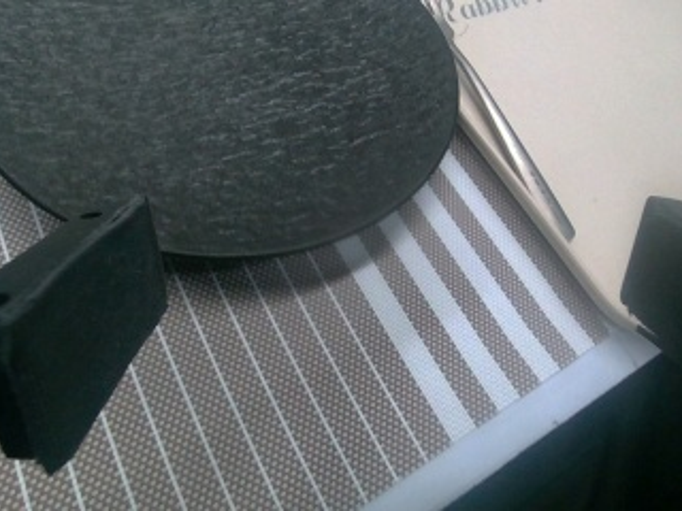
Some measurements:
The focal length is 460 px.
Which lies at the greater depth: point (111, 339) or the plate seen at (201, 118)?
The plate seen at (201, 118)
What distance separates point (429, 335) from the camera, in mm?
184 mm
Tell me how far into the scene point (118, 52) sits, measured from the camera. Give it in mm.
212 mm
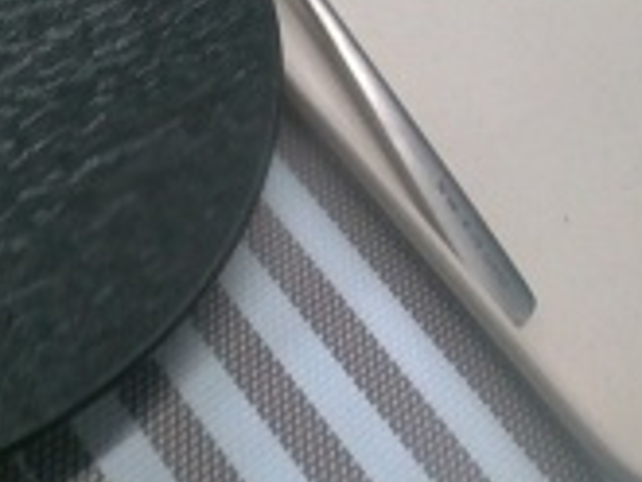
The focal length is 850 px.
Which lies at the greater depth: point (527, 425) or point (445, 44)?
Point (445, 44)
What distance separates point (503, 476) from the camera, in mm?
191 mm
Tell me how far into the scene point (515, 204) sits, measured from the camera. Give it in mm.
223 mm
